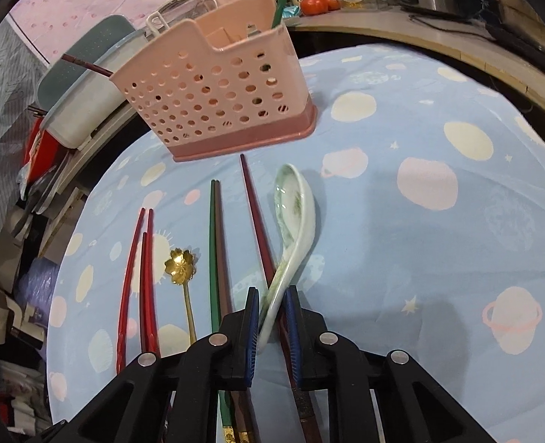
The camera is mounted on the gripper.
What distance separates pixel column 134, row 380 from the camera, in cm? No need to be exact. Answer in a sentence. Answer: I'd estimate 5 centimetres.
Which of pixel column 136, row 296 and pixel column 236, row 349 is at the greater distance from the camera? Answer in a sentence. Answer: Pixel column 136, row 296 is the farther one.
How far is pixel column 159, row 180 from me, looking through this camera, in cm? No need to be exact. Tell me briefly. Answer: Somewhere near 27 centimetres.
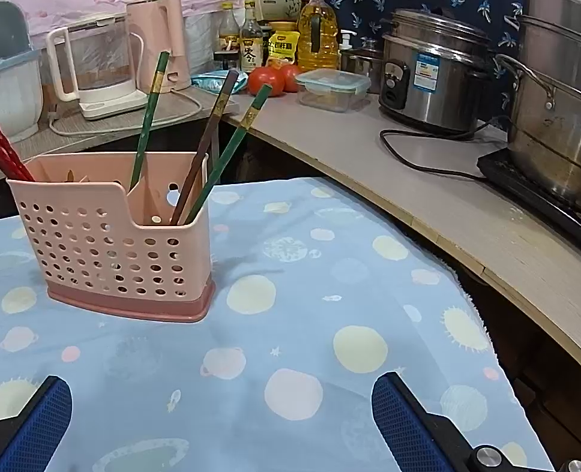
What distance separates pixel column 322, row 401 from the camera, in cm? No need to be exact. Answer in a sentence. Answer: I'd estimate 28 centimetres.
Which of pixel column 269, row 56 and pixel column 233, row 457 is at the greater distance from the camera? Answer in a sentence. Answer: Pixel column 269, row 56 is the farther one.
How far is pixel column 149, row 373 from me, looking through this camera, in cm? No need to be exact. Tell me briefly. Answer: Somewhere near 28 centimetres.
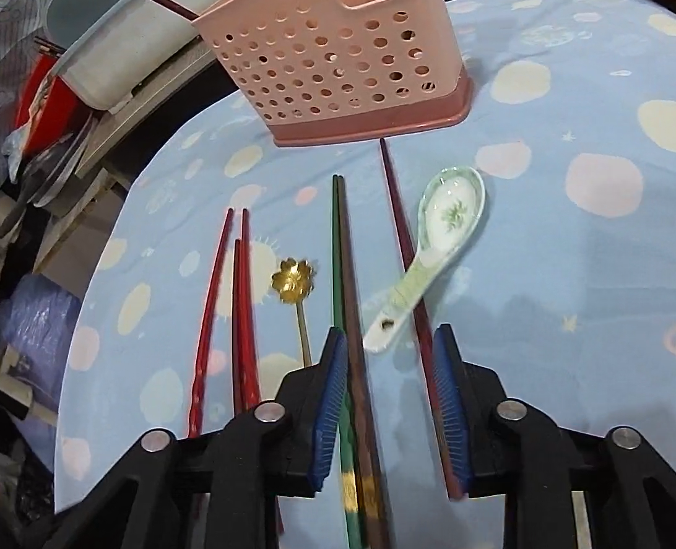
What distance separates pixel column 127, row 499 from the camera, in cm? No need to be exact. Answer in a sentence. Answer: I'd estimate 6 centimetres.
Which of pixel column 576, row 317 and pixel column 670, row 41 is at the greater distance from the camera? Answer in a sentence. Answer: Pixel column 670, row 41 is the farther one.
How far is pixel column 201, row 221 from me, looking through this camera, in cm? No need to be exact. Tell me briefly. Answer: Somewhere near 34 centimetres.
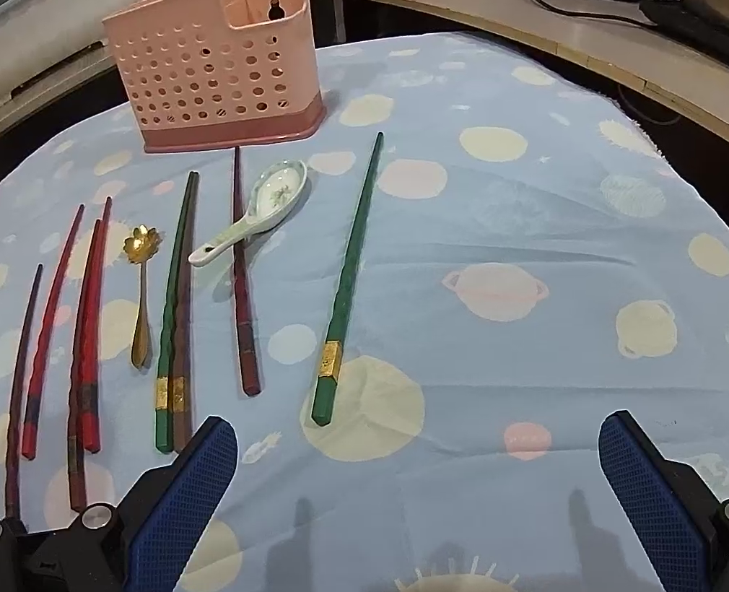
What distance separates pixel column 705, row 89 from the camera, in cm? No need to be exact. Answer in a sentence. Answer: I'd estimate 32 centimetres.
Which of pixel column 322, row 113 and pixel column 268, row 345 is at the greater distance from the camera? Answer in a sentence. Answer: Pixel column 322, row 113 is the farther one.
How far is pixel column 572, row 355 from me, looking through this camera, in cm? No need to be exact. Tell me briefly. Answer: Somewhere near 19 centimetres.
